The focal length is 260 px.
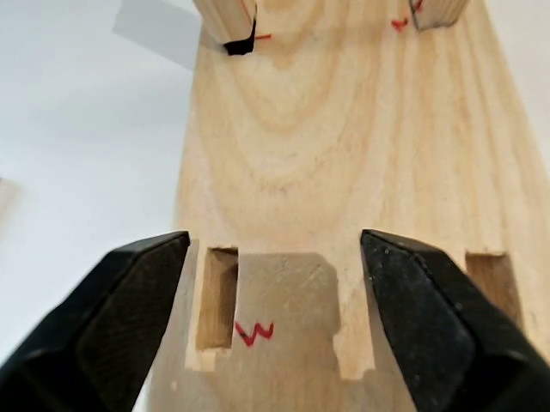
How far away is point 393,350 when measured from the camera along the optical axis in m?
0.081

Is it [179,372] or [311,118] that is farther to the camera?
[311,118]

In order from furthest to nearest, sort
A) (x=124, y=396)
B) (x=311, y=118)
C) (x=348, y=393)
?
(x=311, y=118), (x=348, y=393), (x=124, y=396)

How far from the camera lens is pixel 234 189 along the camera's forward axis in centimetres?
11.4

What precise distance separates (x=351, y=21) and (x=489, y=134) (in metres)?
0.085

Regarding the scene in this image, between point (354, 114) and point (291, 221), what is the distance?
0.057 metres

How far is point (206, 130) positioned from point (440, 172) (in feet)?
0.340

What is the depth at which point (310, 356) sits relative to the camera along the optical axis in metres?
0.090

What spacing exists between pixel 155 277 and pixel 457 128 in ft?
0.423

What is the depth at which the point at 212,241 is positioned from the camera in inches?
4.27

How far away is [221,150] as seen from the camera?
121 millimetres

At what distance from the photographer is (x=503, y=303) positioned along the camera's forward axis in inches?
3.65

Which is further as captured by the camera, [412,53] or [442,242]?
[412,53]

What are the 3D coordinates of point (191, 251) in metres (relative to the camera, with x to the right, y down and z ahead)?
(-0.035, 0.012, 0.108)

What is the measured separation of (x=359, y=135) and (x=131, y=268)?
0.327 feet

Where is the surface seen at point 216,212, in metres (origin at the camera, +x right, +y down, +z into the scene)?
(-0.025, -0.004, 0.112)

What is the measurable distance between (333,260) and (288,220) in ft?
0.078

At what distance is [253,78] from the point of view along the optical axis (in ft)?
0.425

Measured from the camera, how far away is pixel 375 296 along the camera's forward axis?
0.298 ft

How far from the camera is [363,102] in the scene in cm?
11.7

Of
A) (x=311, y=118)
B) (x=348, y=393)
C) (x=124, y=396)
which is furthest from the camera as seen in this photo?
(x=311, y=118)

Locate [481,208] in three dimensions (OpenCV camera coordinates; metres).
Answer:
(0.078, -0.005, 0.098)

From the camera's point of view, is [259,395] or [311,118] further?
[311,118]
